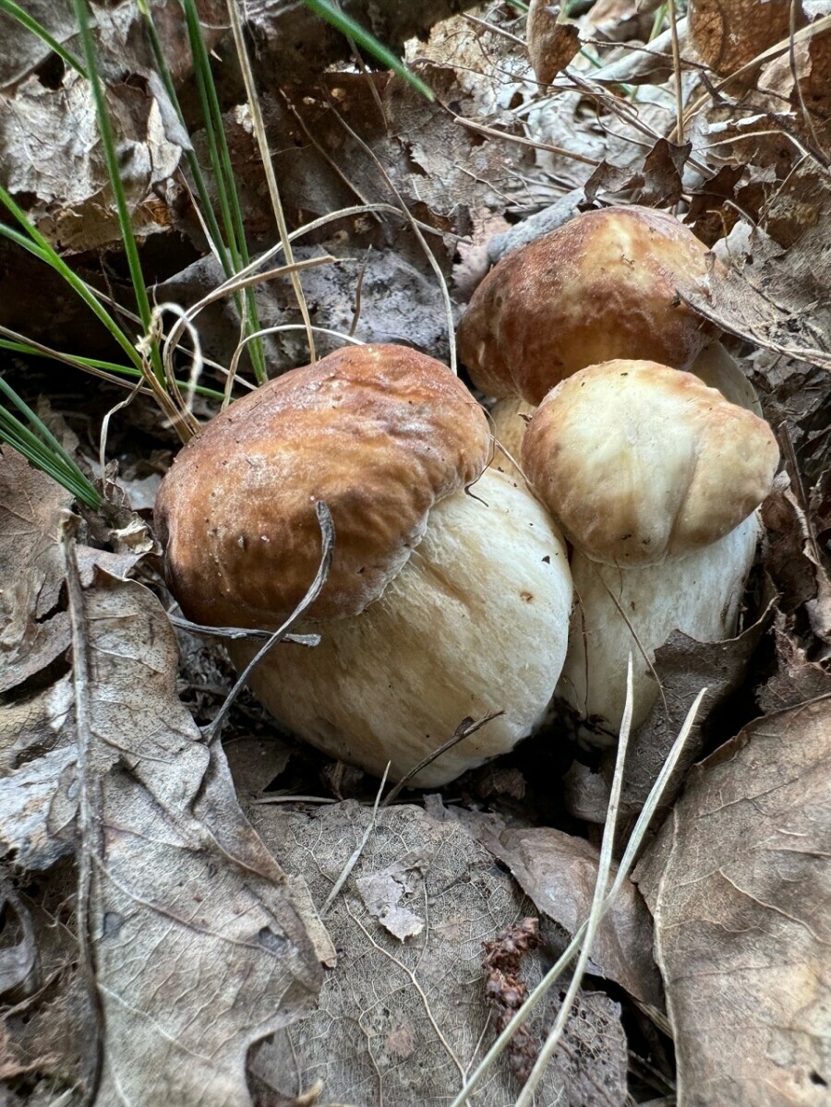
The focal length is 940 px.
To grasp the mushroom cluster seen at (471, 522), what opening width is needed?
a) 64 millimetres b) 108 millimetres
b)
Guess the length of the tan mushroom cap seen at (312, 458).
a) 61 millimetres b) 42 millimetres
a)
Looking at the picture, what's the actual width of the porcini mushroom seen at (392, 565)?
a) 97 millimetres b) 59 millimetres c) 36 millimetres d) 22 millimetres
b)
